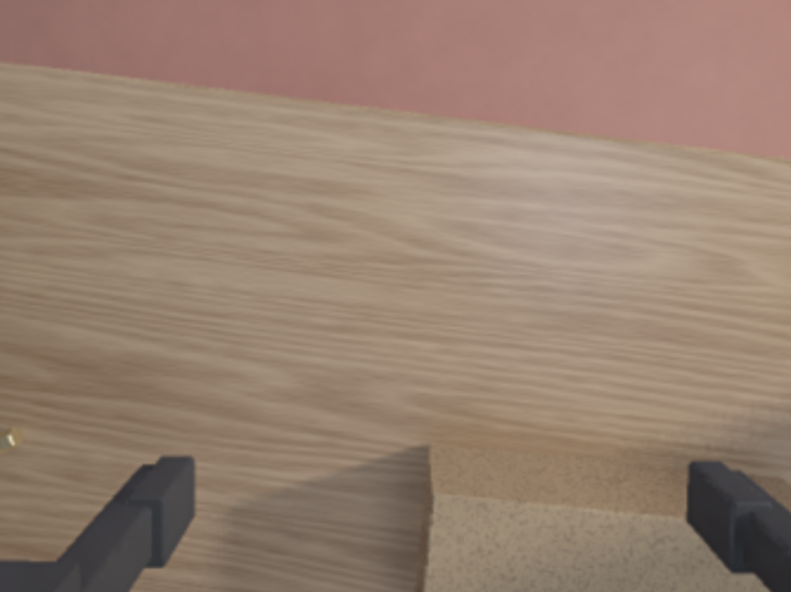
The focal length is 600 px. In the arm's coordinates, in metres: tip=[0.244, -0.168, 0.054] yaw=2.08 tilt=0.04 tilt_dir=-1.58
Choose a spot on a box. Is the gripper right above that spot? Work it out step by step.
Box: pixel (581, 545)
Where the gripper would land: (426, 331)
Gap right in the picture ≈ 0.055 m
Gap up in the picture ≈ -0.064 m
Picture right, in the arm's axes = (cos(yaw), sin(yaw)) = (cos(2.08), sin(2.08)) = (-0.487, 0.873)
Picture up, in the arm's axes = (-sin(yaw), cos(yaw)) = (-0.873, -0.487)
Move = gap right × picture right + gap up × picture up = 0.055 × (-0.487, 0.873) + (-0.064) × (-0.873, -0.487) = (0.029, 0.079) m
Target = tip + move = (0.244, -0.168) + (0.029, 0.079) = (0.273, -0.089) m
Distance to move = √(0.029² + 0.079²) = 0.084 m
Lined up (within 0.02 m)? 0.084 ≥ 0.02, so no
